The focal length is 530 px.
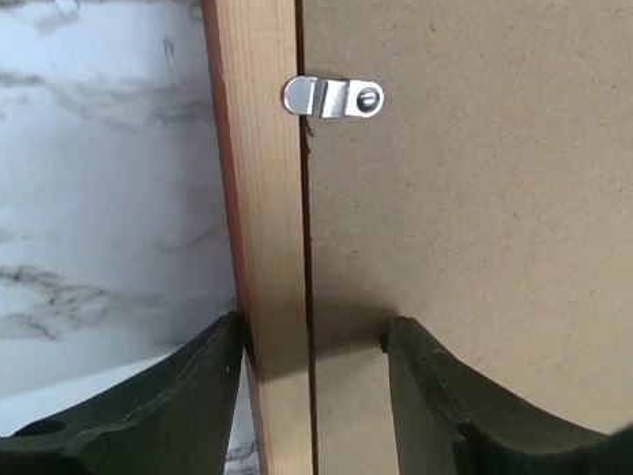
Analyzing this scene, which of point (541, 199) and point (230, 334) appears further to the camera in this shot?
point (541, 199)

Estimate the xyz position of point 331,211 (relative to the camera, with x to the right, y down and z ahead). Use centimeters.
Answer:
(0.4, -0.6, 13.3)

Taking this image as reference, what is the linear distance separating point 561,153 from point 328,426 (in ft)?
0.357

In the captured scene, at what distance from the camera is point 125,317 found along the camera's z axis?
14.0 cm

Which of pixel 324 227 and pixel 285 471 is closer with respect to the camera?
pixel 324 227

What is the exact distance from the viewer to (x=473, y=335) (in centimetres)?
17.1

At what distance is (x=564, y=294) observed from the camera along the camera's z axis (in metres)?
0.177

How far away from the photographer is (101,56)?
109 millimetres

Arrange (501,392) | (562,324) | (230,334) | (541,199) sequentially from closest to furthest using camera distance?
(501,392)
(230,334)
(541,199)
(562,324)

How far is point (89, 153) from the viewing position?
11.7 centimetres

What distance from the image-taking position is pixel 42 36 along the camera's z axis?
4.11 inches

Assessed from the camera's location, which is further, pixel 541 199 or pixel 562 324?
pixel 562 324

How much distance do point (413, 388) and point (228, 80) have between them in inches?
2.79

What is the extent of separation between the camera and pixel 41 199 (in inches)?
4.67

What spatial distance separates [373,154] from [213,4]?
0.049 m

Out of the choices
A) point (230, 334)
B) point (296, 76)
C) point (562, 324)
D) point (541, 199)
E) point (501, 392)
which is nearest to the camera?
point (501, 392)

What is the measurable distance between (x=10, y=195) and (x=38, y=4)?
39mm

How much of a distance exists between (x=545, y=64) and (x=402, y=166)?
4.4 centimetres

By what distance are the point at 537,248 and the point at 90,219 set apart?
12.6 centimetres

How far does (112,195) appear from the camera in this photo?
0.123 meters

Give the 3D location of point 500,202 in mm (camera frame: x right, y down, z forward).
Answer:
(52, -10, 149)

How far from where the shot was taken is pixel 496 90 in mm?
132

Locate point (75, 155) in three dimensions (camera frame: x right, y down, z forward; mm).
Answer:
(-51, -17, 117)
